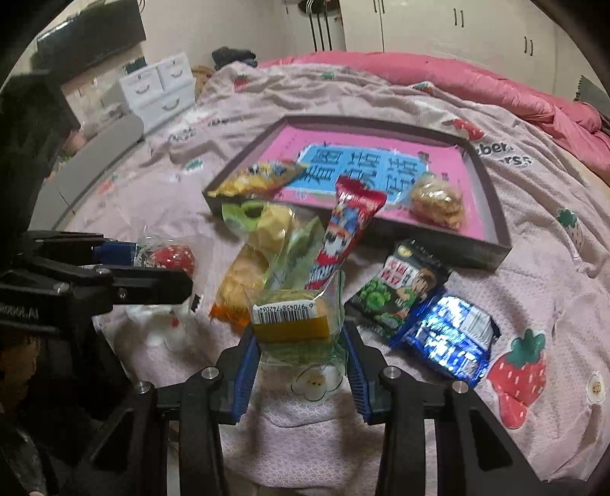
Query: From this vantage point, how far off is pixel column 129, row 215? Roughly is fine.
Result: 28 cm
Query: From this vantage point, how far off is pixel column 200, row 319? Roughly is fine.
Result: 17 cm
Query: From this vantage point, how far off is pixel column 349, row 331? Roughly is fine.
Result: 10 cm
Query: From this vantage point, how far off is pixel column 270, row 110? Roughly is fine.
Result: 44 cm
Query: From this vantage point, how far off is pixel column 268, row 257? Roughly is fine.
Result: 17 cm
